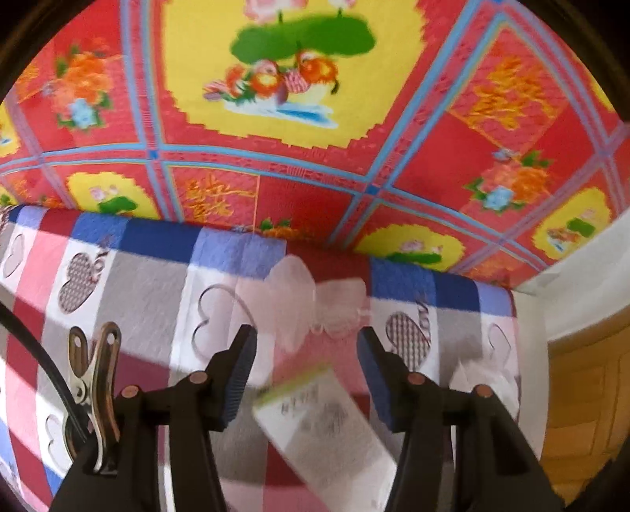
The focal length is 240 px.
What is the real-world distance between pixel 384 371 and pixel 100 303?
0.673 feet

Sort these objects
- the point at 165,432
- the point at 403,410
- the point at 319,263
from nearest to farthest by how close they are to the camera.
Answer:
1. the point at 403,410
2. the point at 165,432
3. the point at 319,263

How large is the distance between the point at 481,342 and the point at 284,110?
0.27 meters

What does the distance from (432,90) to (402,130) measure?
2.9cm

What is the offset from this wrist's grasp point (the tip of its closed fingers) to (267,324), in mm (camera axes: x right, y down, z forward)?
(-26, 5, 39)

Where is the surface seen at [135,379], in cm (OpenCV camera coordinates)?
(-12.2, 7.9, 12.9)

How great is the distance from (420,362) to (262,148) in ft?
0.66

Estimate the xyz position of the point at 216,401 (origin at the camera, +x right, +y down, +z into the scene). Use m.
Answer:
(-0.030, 0.045, 0.070)

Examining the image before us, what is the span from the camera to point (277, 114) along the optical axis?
10.4 cm

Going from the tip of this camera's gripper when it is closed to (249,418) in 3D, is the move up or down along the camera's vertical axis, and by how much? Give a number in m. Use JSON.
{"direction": "down", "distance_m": 0.066}

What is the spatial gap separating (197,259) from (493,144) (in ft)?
0.72

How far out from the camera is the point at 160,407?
6.4cm

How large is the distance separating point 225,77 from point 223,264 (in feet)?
0.44

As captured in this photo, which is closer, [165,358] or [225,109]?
[225,109]

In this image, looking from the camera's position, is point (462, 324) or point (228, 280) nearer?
point (228, 280)

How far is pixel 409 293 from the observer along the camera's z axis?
0.20 m

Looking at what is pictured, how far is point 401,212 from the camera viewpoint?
16.4 cm

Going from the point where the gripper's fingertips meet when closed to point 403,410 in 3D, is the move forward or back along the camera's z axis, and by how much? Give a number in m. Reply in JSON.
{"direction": "back", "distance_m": 0.064}

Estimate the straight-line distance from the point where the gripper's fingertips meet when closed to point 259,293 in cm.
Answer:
6.1

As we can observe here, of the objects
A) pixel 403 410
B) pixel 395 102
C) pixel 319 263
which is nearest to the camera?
pixel 403 410

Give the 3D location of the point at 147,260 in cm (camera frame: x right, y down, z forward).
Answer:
(-12.8, -0.8, 16.7)

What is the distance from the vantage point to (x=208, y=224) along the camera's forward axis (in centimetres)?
19.6

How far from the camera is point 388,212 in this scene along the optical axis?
16.6cm

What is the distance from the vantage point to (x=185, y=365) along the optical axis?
14.4cm

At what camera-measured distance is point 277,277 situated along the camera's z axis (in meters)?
0.18

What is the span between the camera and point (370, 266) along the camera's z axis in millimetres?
208

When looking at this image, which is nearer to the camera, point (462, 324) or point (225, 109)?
point (225, 109)
